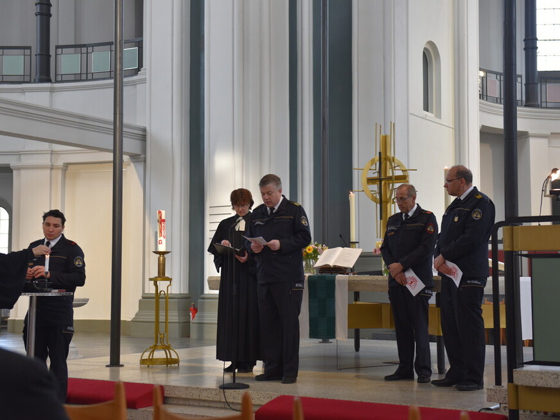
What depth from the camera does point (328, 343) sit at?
9.61m

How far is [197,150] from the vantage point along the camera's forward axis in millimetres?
11888

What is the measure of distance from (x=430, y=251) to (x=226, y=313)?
174cm

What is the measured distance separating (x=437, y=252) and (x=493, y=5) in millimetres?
14379

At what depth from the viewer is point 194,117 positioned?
12028 millimetres

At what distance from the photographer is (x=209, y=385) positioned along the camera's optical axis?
19.0ft

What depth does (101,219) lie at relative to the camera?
557 inches

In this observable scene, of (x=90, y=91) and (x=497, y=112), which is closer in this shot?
(x=90, y=91)

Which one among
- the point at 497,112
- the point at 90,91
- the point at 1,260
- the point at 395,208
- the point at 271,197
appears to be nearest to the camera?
the point at 1,260

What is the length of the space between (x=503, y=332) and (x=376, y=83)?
4.15m

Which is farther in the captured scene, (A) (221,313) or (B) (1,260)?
(A) (221,313)

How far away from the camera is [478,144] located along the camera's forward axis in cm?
1379

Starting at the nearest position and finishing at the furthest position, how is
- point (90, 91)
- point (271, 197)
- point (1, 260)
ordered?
point (1, 260)
point (271, 197)
point (90, 91)

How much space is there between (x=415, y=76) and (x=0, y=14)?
30.3 feet

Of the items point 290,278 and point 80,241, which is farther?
point 80,241

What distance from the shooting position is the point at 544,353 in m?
4.24

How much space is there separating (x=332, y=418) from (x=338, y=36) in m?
8.01

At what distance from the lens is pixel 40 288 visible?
16.4 feet

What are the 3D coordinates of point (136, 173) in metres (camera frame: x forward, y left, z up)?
(12.72, 2.38, 0.61)

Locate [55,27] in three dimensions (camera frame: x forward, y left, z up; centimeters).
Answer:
(1588, 466, 379)

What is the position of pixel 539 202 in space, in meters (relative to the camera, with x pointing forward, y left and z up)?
(18.08, -6.10, 0.17)

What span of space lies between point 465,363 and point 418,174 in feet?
22.6

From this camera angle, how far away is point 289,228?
19.4ft
